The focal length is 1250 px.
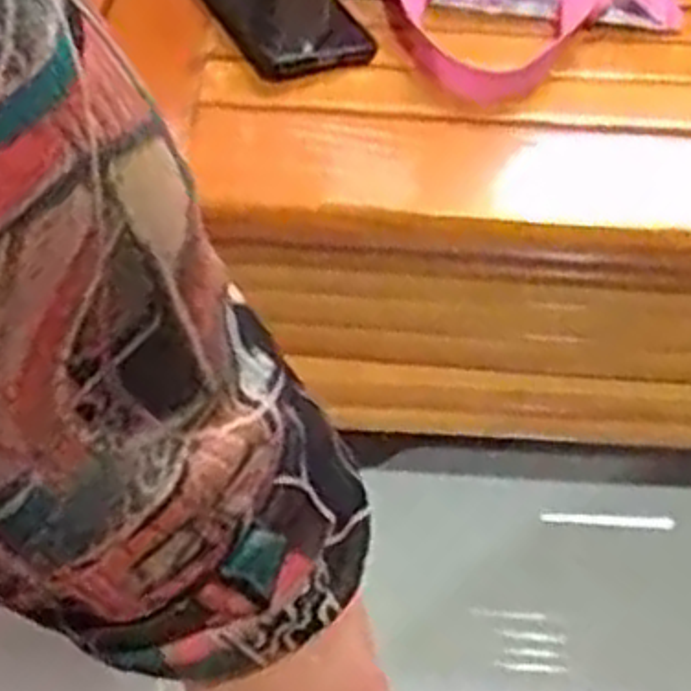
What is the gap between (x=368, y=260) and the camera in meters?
0.75

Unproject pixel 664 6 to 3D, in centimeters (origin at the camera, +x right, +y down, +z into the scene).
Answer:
(20.8, -22.2, 83.6)

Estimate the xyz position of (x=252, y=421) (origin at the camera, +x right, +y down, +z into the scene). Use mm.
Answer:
(-23, 19, 302)

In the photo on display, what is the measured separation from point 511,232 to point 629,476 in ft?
1.19

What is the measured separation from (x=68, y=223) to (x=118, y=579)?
0.354ft

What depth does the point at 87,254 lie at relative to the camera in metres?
0.21

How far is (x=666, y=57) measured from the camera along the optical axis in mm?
803

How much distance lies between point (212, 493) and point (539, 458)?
76.3cm

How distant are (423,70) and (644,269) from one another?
0.624 ft

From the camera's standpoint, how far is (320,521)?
1.140ft

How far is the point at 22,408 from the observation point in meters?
0.22

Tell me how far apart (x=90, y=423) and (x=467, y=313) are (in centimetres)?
55.1

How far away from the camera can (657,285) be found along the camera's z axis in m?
0.74

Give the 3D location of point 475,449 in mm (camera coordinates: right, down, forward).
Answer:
(106, 86, 1031)

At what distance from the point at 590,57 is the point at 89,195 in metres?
0.64

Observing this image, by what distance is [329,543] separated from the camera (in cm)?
35.4

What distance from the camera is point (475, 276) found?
75.1cm

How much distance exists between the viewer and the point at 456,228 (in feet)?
2.31
